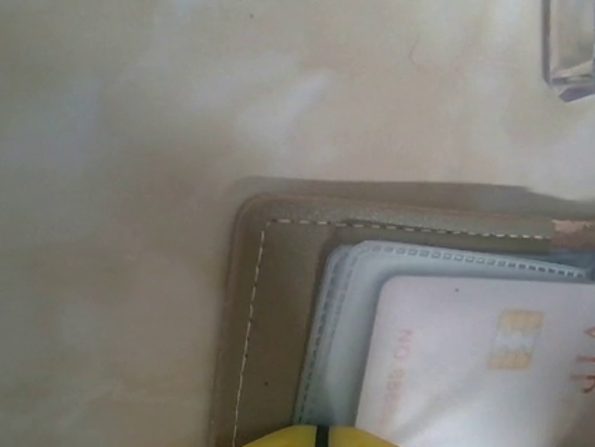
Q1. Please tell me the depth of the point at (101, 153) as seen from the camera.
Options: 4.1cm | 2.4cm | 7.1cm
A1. 7.1cm

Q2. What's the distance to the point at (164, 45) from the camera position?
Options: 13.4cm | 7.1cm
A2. 7.1cm

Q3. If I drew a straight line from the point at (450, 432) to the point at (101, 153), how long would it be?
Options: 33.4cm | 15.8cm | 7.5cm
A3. 7.5cm

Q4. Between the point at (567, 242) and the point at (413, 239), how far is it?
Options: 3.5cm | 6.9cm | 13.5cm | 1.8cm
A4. 3.5cm

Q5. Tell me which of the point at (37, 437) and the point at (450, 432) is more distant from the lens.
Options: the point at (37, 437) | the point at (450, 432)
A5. the point at (450, 432)

